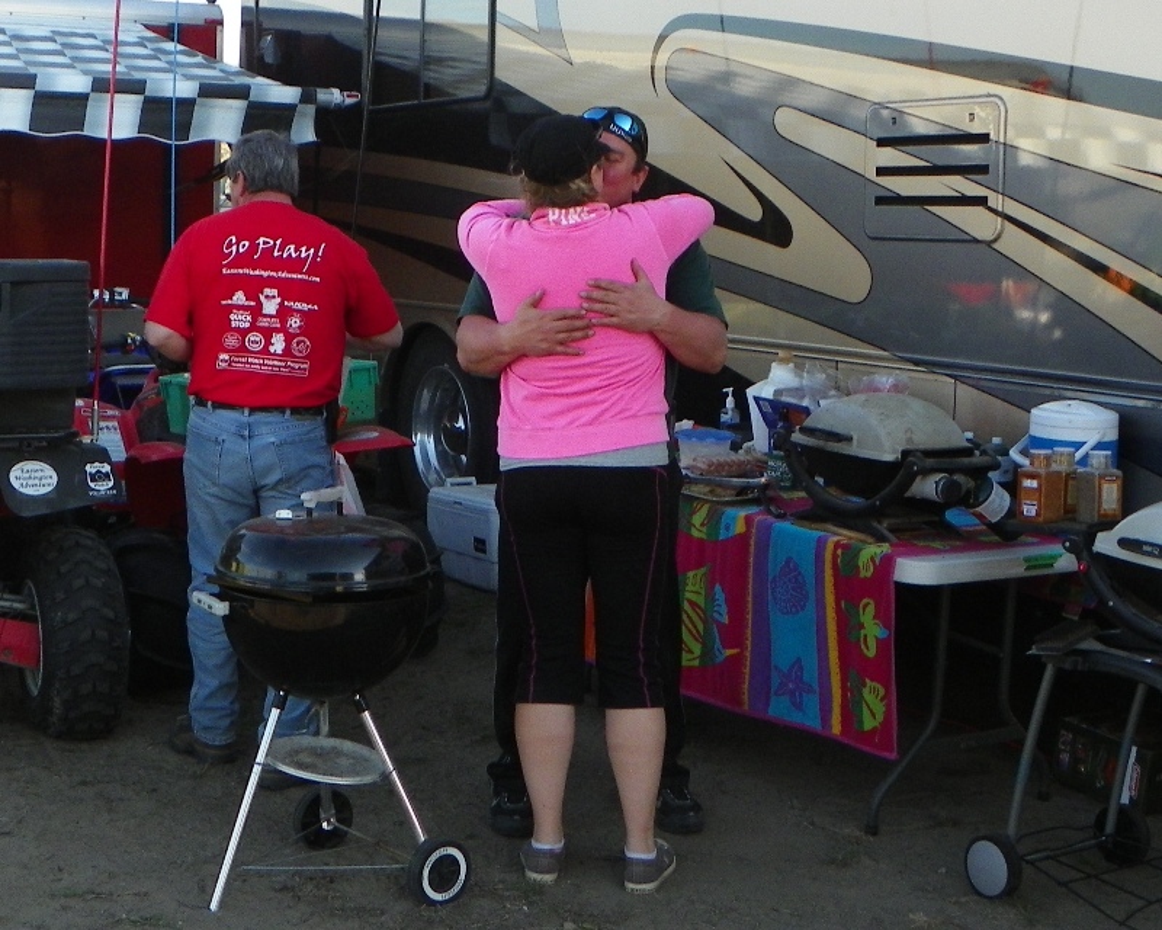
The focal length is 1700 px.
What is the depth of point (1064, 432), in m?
4.395
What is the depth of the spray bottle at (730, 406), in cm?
546.9
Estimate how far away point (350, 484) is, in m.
4.879
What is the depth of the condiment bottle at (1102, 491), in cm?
426.2
